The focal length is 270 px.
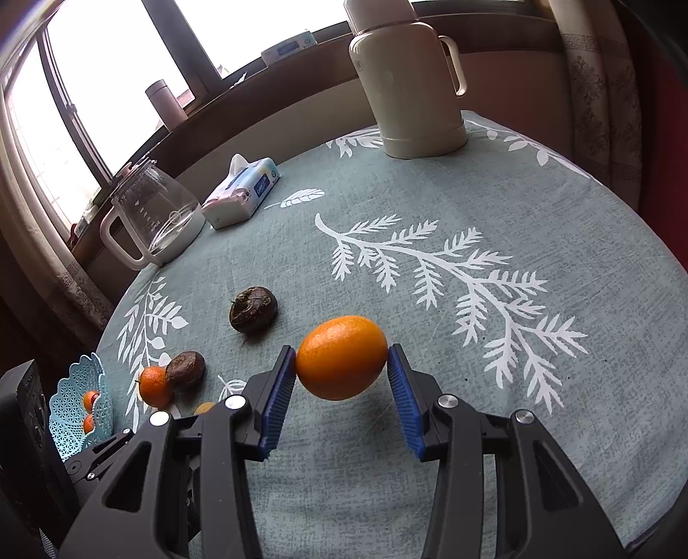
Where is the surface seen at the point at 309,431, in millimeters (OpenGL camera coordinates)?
(-19, -87, -137)

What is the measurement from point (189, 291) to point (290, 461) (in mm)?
258

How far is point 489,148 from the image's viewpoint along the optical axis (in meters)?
0.259

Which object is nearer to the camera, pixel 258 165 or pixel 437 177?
pixel 437 177

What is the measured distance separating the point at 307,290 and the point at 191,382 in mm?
128

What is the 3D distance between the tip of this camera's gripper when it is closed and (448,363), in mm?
58

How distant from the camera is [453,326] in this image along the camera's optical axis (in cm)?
14.7

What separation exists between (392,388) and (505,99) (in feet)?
2.536

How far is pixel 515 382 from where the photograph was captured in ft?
0.357

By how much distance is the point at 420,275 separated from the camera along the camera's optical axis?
18.1cm

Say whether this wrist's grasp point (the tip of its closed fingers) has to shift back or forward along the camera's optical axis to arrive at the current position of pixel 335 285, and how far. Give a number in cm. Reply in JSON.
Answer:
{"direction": "forward", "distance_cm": 7.9}

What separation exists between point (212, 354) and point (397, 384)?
7.18 inches

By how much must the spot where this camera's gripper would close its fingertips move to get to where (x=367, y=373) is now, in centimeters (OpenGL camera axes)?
(1.0, -0.3, 1.7)

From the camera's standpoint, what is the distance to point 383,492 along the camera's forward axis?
99mm

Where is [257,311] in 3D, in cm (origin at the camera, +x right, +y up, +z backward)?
(-6.6, -2.2, -20.0)

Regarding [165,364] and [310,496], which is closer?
[310,496]

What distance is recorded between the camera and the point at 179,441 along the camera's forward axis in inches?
2.41

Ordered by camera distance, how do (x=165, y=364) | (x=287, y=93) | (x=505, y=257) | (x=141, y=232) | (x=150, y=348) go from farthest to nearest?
(x=287, y=93) > (x=141, y=232) > (x=150, y=348) > (x=165, y=364) > (x=505, y=257)

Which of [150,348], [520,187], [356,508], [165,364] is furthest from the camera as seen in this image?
[150,348]

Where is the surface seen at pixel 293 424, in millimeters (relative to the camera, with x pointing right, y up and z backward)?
(-30, -86, -145)

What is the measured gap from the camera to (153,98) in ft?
1.404

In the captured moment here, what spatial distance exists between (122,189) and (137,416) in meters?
0.384

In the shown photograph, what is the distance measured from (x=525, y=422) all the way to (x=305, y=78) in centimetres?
66.2

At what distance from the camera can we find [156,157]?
0.534 meters

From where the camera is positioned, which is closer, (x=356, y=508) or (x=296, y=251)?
(x=356, y=508)

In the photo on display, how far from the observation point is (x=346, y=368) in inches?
4.31

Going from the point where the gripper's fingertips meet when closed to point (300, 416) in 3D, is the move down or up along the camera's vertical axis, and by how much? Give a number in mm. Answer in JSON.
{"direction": "down", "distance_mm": 44}
